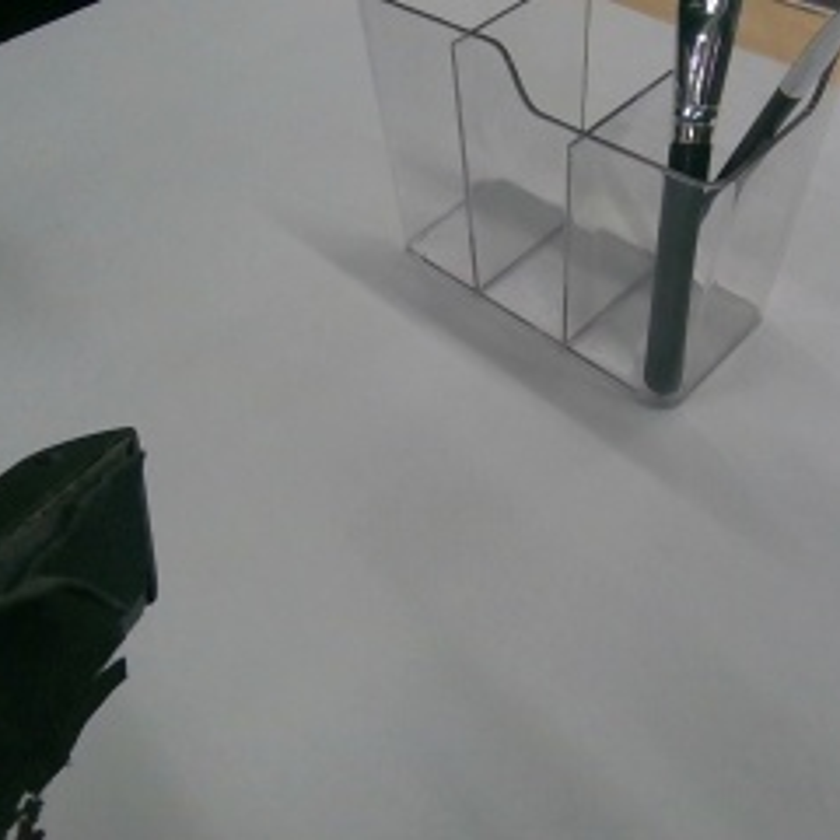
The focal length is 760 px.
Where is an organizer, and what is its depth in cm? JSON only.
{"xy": [579, 166], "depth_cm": 19.7}
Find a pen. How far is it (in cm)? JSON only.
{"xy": [694, 36], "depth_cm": 20.1}
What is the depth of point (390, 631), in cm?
20.8
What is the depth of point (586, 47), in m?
0.247
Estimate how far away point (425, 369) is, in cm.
26.3
